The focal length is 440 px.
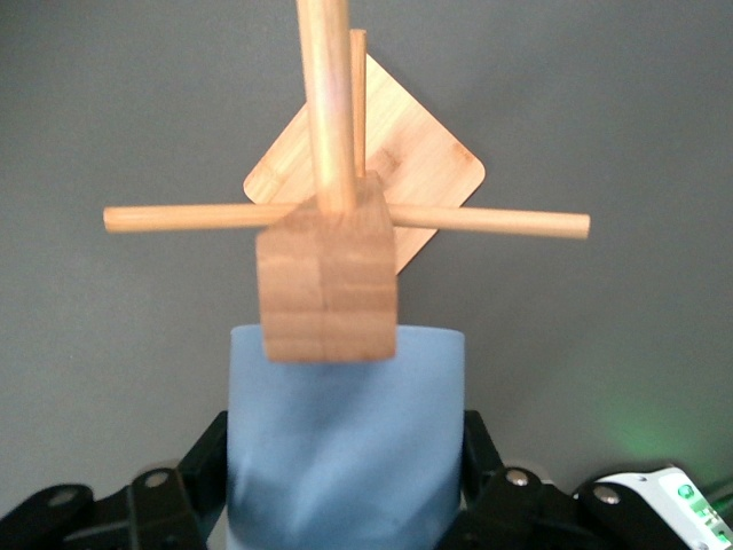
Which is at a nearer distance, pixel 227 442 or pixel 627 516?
pixel 627 516

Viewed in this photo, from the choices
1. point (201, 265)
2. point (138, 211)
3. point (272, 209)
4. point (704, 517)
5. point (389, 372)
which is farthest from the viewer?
point (704, 517)

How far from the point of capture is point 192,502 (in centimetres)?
11.6

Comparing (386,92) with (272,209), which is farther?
(386,92)

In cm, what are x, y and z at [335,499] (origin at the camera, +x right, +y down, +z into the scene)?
(-0.9, 5.6, 11.2)

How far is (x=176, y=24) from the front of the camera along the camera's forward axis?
36.5 cm

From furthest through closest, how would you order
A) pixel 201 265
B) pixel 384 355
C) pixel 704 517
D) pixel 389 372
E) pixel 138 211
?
pixel 704 517 → pixel 201 265 → pixel 138 211 → pixel 389 372 → pixel 384 355

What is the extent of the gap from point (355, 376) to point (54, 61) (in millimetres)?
423

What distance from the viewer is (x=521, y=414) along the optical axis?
0.472m

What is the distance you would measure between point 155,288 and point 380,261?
409 millimetres

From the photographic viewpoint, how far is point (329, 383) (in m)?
0.114

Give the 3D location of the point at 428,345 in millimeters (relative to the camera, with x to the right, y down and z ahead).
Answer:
(16, 19, 122)

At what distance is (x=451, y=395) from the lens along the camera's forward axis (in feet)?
0.413

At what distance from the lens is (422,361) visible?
12.0 centimetres

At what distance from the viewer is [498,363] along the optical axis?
45.5 centimetres

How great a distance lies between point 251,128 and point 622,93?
327 millimetres

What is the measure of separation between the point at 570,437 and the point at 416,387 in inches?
17.39

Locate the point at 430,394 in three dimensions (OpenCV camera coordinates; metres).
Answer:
(0.016, 0.032, 0.121)

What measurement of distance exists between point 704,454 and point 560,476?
16.1 cm

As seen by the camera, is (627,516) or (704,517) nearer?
(627,516)

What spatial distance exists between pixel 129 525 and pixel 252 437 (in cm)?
3.3

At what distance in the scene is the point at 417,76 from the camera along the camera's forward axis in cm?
37.9

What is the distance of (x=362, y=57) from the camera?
22.8 centimetres
